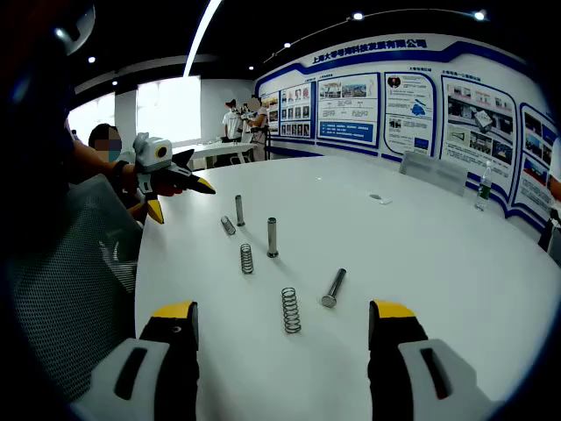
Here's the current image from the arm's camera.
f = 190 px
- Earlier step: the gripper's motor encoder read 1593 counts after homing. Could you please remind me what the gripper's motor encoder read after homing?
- The gripper's motor encoder read 1593 counts after homing.
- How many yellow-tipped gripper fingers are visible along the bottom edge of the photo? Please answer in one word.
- Two
- how far is it the point at 223,210 to the point at 413,111
I need it in centimeters. Round it. Say it as you would aloud.
- two hundred seventeen centimetres
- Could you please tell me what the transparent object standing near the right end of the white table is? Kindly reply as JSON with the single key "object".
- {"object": "plastic bottle"}
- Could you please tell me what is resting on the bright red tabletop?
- The tabletop is white, not red.
